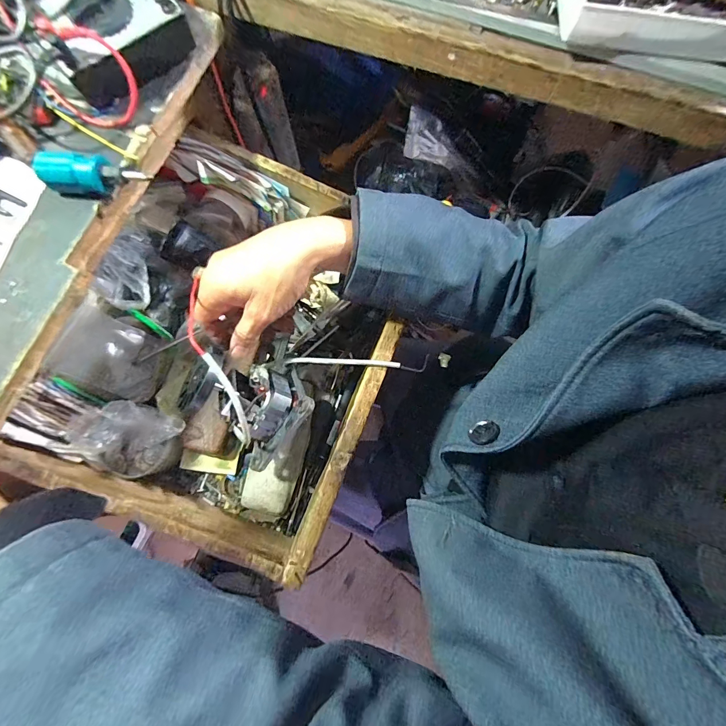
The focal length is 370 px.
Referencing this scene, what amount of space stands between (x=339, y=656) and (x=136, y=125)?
437mm

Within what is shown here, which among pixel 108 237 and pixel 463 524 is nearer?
pixel 463 524

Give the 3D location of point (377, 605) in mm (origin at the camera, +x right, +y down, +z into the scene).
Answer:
(37, 616, 939)

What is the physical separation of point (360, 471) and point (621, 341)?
16.20 inches

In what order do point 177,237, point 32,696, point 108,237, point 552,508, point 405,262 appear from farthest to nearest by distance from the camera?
point 177,237 > point 108,237 > point 405,262 > point 552,508 > point 32,696

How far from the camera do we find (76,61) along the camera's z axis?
28.3cm

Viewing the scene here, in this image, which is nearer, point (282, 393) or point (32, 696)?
point (32, 696)

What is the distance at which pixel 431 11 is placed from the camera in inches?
12.91

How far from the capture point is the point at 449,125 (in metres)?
0.644

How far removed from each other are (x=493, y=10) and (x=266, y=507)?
51.9cm

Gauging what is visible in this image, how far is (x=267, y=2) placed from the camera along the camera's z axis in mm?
350

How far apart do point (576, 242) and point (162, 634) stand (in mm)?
389

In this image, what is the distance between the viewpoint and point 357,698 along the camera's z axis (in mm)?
204

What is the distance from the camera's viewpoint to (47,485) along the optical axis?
336 millimetres

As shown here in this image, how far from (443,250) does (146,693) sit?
35.0 centimetres

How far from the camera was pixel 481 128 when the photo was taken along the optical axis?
2.057 ft

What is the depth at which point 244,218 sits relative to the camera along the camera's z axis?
1.461 ft

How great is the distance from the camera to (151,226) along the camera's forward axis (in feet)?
1.468

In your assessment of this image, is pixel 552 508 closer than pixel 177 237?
Yes

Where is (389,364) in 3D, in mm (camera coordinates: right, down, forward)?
(28, 1, 381)

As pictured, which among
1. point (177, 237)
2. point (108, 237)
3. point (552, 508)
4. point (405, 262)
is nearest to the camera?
point (552, 508)

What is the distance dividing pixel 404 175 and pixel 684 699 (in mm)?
691

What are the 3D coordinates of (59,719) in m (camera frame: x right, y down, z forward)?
(-0.135, 0.158, 0.164)
